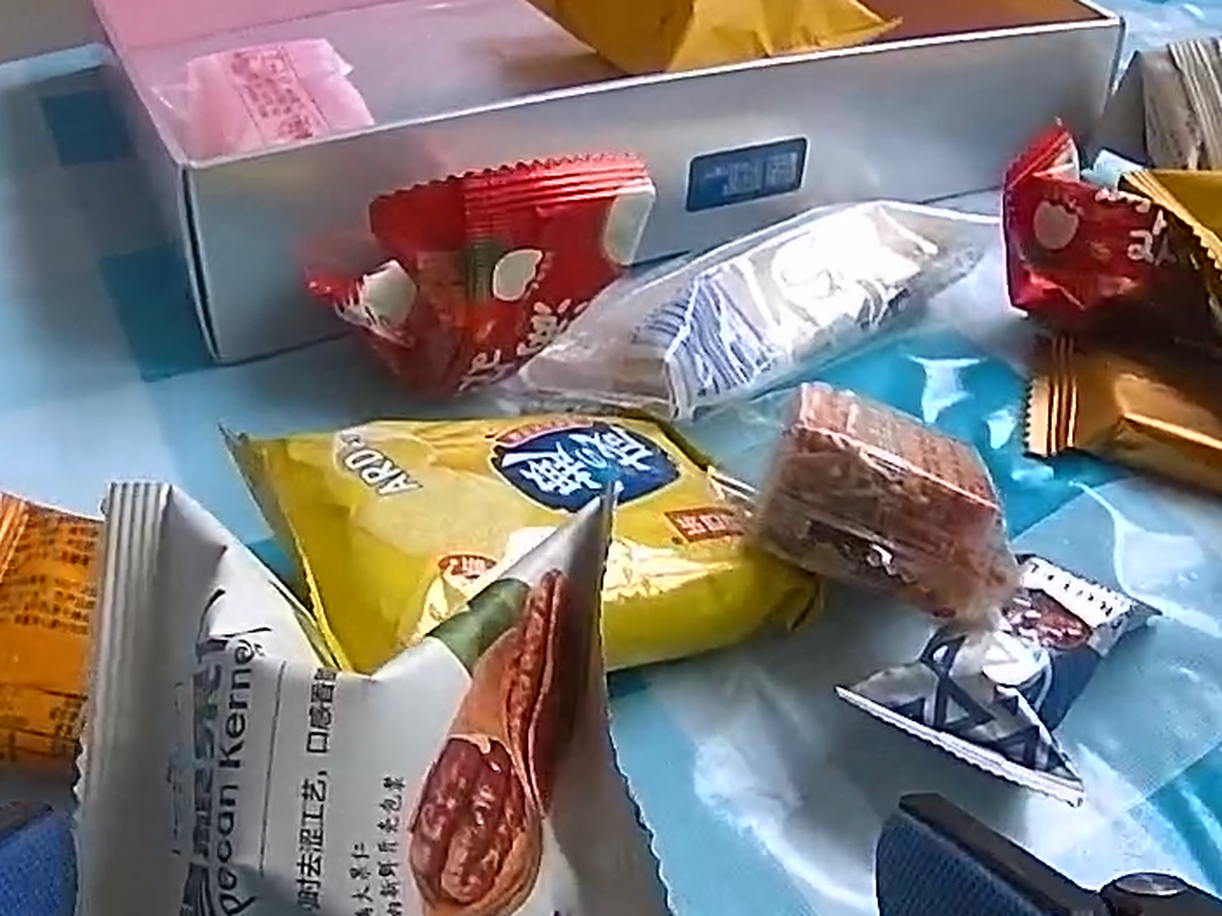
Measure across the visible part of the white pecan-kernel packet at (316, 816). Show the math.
True size ≈ 6.3 cm
Edge pixels: (75, 808), (641, 827)
Size in pixels = √((641 - 75)² + (827 - 808)²) = 566 px
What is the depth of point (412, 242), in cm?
21.7
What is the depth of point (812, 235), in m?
0.258
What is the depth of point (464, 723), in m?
0.132
